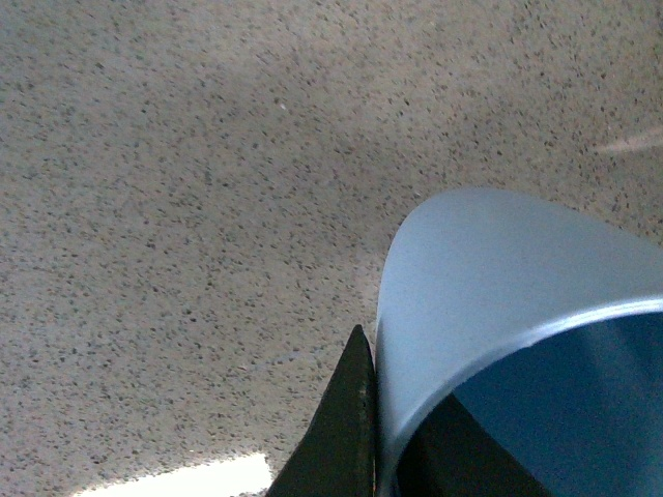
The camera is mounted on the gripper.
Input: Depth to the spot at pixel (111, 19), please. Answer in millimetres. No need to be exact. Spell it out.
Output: Two hundred nineteen millimetres.
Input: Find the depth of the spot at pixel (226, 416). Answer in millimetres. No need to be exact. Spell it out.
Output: Two hundred twenty-four millimetres.
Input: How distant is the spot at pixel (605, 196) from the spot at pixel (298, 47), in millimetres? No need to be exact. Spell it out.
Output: One hundred seventy-eight millimetres.
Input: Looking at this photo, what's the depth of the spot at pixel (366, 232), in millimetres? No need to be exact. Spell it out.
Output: Two hundred eighteen millimetres.
